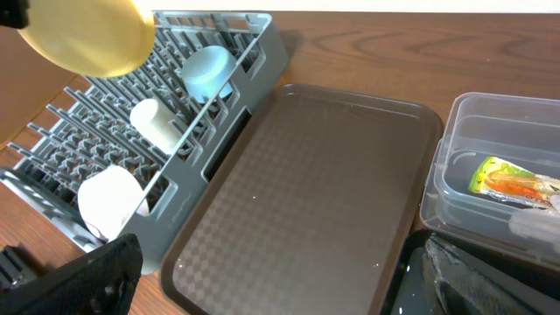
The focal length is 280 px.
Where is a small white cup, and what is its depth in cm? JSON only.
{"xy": [208, 66], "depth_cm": 50.5}
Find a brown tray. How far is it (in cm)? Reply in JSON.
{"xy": [286, 246], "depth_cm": 38.8}
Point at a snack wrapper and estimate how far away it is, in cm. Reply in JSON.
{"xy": [502, 180], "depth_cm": 32.5}
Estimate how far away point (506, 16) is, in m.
0.479
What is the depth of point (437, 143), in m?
0.395
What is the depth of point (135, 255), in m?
0.093
